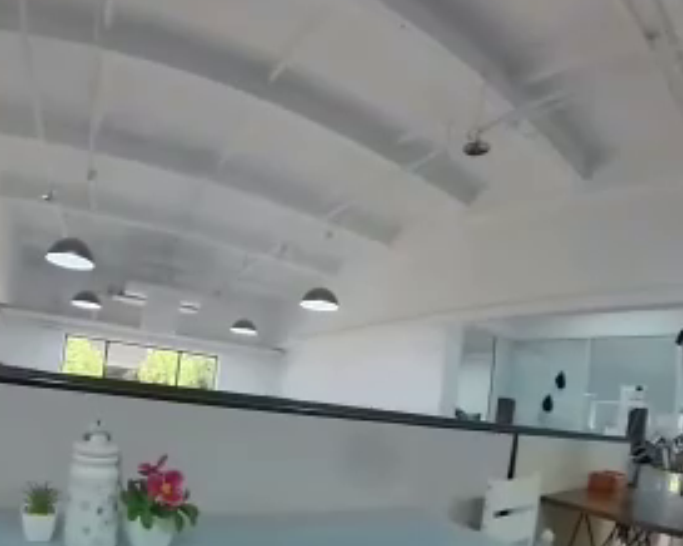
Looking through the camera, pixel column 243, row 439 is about 71 cm away.
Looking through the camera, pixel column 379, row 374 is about 530 cm away.
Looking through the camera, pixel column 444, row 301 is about 484 cm away.
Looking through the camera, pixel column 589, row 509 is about 119 cm away.
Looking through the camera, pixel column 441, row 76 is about 318 cm away.
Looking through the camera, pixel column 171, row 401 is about 65 cm away.
